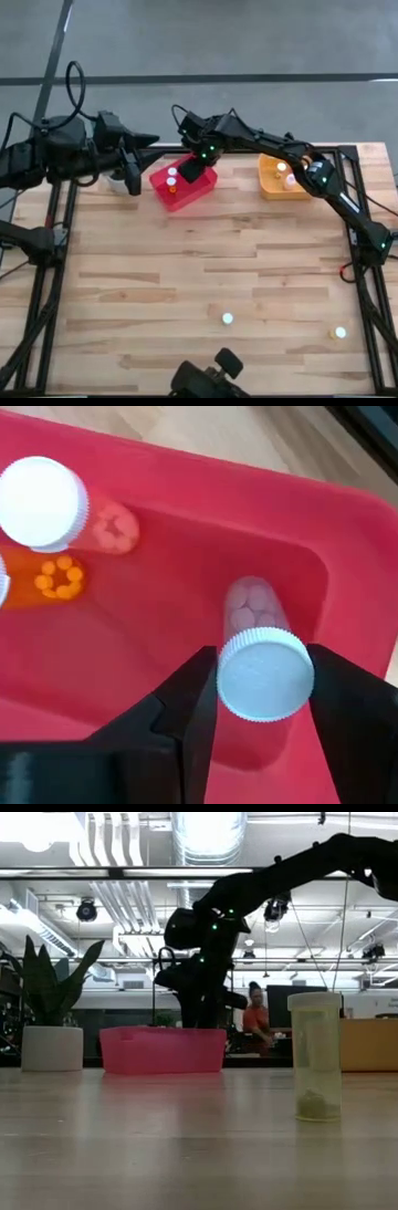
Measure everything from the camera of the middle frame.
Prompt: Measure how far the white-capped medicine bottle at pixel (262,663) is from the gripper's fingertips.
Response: Approximately 16 mm

